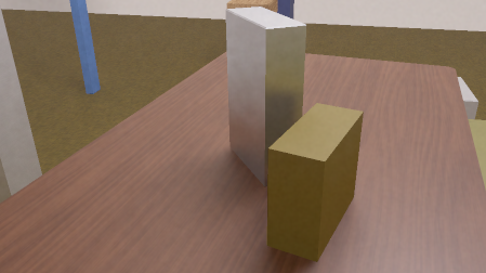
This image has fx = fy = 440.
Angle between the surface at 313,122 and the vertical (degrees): 90
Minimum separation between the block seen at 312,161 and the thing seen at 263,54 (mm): 12
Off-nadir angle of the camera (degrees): 64
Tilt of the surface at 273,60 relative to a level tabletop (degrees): 90
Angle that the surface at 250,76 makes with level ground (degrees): 90
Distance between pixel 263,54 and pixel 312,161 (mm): 80
